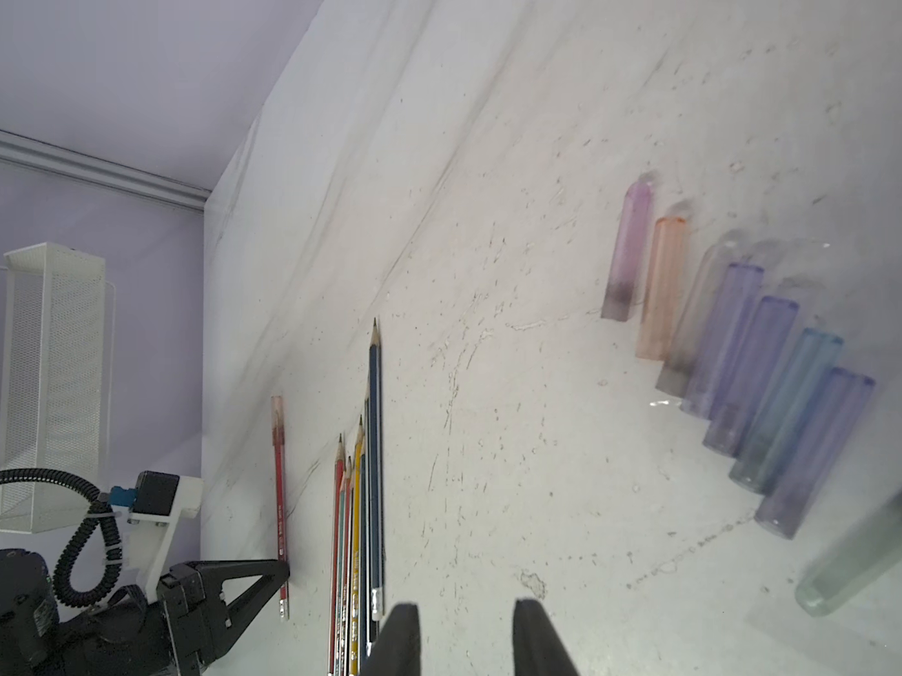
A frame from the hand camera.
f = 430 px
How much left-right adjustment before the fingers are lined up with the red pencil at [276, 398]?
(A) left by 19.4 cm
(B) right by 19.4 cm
(A)
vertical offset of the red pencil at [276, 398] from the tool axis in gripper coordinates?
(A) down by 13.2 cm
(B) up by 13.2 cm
(A)
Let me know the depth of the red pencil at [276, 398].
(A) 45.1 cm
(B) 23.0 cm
(A)
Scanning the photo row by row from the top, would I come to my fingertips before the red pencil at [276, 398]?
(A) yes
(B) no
(B)
